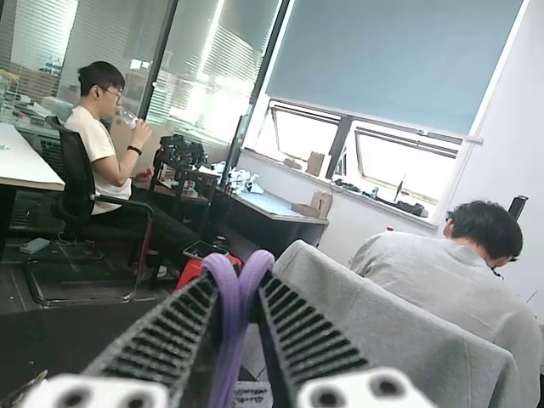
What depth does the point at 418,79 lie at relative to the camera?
240.0 centimetres

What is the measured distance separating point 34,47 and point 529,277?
317.9cm

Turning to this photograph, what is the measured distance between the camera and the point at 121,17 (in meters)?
2.802

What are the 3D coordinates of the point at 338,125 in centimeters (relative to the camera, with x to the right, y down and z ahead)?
(53.1, -55.3, 283.8)

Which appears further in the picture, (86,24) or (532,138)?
(86,24)

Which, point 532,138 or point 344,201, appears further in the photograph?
point 344,201

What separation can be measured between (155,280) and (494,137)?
202.6 cm

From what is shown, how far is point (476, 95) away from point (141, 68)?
2318 mm

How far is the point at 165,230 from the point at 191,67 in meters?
1.660

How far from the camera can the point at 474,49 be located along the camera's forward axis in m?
2.196

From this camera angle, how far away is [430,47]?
2377 mm

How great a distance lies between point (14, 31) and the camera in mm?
2454

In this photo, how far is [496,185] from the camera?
2.012 meters

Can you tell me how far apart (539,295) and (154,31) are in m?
2.987

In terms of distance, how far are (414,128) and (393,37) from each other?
2.112ft

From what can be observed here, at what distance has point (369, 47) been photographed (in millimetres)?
2672

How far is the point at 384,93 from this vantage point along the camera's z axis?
254.9cm

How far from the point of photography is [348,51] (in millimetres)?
2792

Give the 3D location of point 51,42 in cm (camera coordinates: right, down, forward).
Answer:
(-144.4, -106.1, 258.5)

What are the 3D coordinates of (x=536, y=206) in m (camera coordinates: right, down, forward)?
(1.314, 0.033, 1.875)

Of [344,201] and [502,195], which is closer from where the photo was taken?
[502,195]
